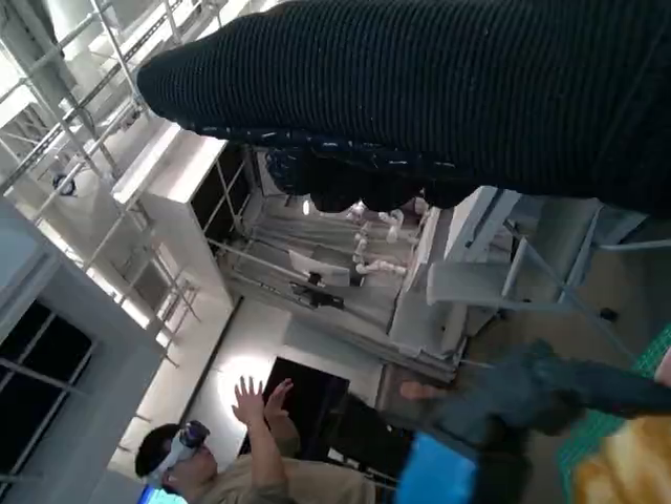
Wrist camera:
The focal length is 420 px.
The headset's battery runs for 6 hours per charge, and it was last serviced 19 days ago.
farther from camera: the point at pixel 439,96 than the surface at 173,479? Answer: No.
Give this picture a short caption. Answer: Tilted view of a busy robotics workspace
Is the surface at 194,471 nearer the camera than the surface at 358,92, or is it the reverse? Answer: The surface at 358,92.
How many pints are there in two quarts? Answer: 4 pints
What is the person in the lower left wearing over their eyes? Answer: A VR-style headset
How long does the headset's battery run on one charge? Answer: 6 hours
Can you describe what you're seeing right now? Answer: I see a tilted view of a large indoor workspace with metal railings and pale equipment, a person in a headset raising both hands, and a dark ribbed shape looming close to the camera.
